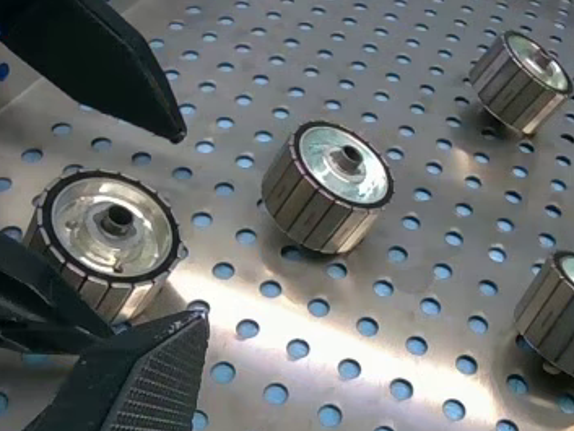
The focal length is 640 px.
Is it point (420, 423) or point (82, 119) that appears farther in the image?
point (82, 119)

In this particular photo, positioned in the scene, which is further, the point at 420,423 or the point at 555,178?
the point at 555,178

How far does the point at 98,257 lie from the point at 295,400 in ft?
0.208

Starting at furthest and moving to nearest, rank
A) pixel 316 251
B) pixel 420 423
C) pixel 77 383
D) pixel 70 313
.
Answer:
pixel 316 251, pixel 420 423, pixel 70 313, pixel 77 383

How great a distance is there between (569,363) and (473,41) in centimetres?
19.0

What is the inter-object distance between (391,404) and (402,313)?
0.105ft

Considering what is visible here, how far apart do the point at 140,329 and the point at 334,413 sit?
96 mm

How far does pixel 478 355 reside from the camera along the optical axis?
19.0cm

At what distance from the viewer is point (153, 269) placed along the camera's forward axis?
0.554 ft

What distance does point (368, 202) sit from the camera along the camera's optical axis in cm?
19.5

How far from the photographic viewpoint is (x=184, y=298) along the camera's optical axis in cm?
19.0

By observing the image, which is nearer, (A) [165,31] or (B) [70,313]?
(B) [70,313]

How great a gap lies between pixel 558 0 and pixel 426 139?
0.551ft

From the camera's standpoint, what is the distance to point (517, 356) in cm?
19.2

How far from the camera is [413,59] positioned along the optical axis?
0.295 m

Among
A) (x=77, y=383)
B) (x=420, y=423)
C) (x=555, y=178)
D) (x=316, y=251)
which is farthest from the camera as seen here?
(x=555, y=178)

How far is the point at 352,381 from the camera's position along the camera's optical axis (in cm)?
17.9

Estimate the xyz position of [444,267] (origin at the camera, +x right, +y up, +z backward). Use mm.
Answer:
(54, -18, -214)

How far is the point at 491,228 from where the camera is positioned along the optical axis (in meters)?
0.230

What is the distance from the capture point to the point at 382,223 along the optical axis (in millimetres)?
222

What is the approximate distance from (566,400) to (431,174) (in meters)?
0.098

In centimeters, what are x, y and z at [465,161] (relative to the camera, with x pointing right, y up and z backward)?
(7.2, 2.2, -25.3)

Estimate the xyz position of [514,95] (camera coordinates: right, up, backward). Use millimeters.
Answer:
(90, 48, -250)
